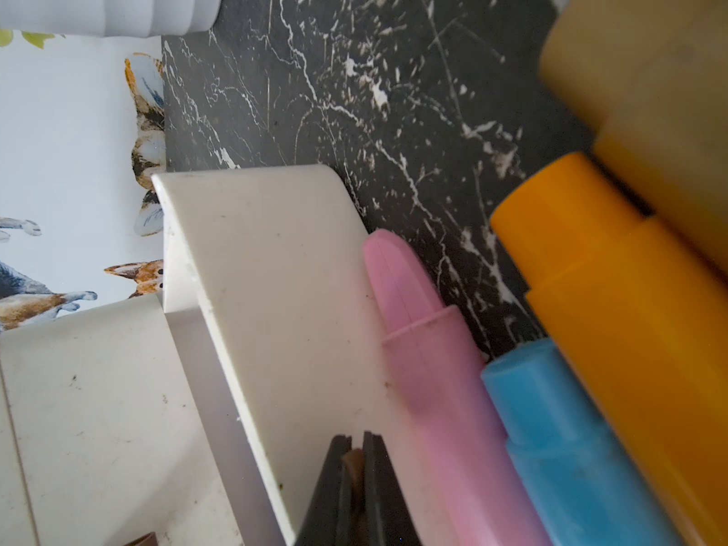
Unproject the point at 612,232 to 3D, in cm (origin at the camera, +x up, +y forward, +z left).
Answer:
(0.8, 6.4, -5.1)

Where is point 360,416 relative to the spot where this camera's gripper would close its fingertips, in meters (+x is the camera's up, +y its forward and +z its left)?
(0.004, 0.014, 0.001)

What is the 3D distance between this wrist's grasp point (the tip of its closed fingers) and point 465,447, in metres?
0.034

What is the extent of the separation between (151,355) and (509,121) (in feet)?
0.759

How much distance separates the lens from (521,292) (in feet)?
0.339

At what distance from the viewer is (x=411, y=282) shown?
0.113m

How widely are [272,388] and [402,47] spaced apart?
0.123 m

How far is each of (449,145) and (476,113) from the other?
0.042 feet

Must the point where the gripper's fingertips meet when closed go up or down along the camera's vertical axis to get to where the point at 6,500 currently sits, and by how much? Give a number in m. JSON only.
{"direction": "down", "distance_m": 0.051}

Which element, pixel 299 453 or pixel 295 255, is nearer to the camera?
pixel 299 453

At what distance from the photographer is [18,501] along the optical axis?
0.145 m

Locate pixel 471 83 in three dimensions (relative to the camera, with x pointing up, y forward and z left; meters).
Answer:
(0.057, 0.101, -0.035)

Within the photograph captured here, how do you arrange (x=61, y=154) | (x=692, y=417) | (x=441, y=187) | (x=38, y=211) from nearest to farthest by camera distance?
(x=692, y=417) < (x=441, y=187) < (x=61, y=154) < (x=38, y=211)

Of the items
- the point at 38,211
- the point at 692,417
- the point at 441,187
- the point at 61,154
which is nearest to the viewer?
the point at 692,417

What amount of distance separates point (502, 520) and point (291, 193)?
0.442ft

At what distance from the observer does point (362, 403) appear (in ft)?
0.362

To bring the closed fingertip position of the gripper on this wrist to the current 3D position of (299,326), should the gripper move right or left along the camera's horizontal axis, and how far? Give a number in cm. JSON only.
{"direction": "left", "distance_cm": 2.3}

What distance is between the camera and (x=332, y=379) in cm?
10.8

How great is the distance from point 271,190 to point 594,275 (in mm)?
113

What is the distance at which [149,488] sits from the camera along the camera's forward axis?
0.171 metres

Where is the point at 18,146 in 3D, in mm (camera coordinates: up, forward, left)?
(136, 346, 396)

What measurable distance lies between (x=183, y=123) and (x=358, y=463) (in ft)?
1.224

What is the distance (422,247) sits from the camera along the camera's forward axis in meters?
0.130

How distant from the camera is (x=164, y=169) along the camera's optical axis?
464 mm

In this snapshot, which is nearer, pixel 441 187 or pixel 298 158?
pixel 441 187

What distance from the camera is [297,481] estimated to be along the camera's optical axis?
9.1 centimetres

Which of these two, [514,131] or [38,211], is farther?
[38,211]
